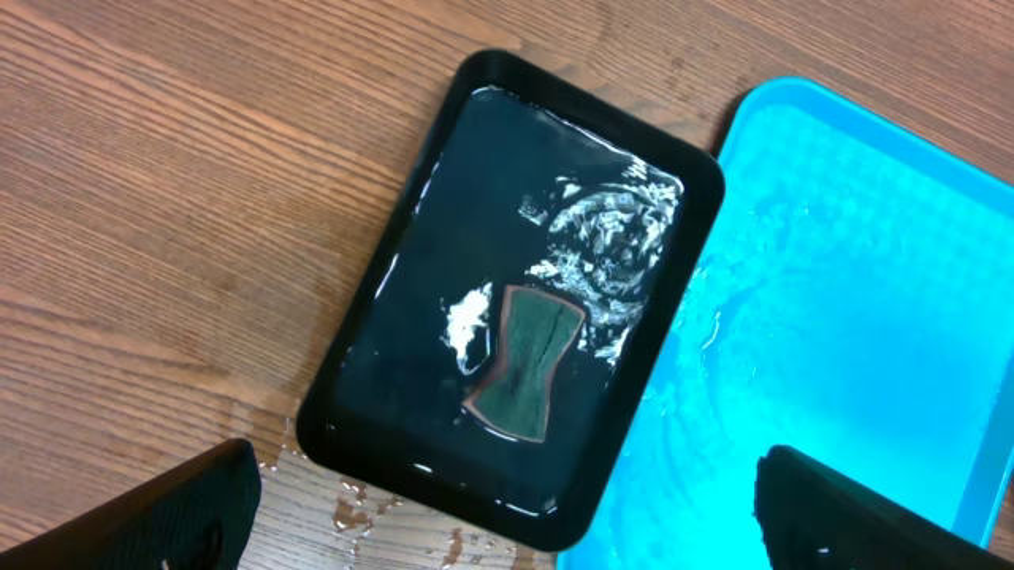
the small black rectangular tray @ (382, 450) physical width: 19.4 cm
the small black rectangular tray @ (382, 450) major axis length: 28.2 cm
